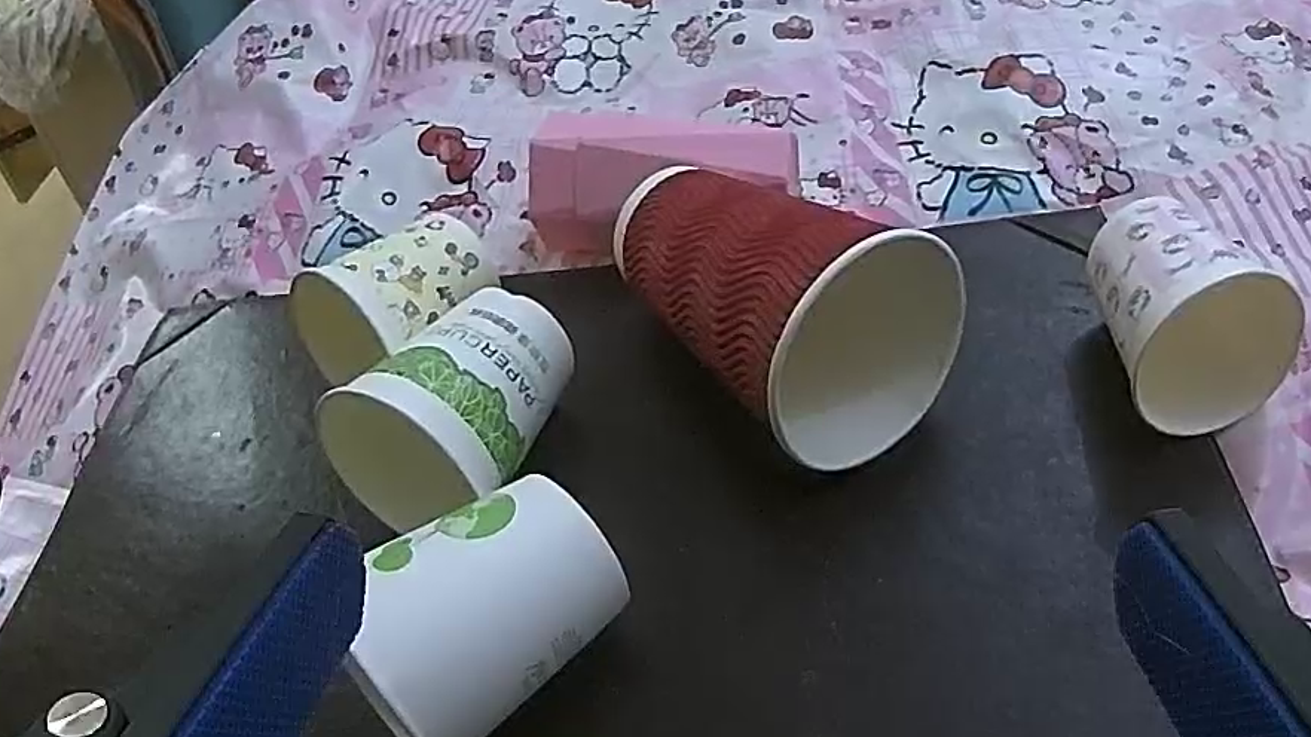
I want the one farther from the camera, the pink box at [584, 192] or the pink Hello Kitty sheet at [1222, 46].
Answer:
The pink Hello Kitty sheet, it's more distant.
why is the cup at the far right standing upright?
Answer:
It isn't upright, it's lying on its side with its open end towards the camera.
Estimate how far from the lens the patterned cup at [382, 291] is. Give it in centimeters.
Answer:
Maybe 33.7 centimetres.
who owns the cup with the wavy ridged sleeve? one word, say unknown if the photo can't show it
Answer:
Unknown
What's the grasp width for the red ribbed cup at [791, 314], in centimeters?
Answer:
7.3 centimetres
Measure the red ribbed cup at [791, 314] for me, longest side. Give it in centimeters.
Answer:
About 12.7 centimetres, I think.
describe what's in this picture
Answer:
Several paper cups lie on their sides on a dark board over a pink cartoon-print cloth, with two blue-padded gripper fingers in the foreground.
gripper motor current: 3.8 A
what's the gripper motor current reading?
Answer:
3.8 A
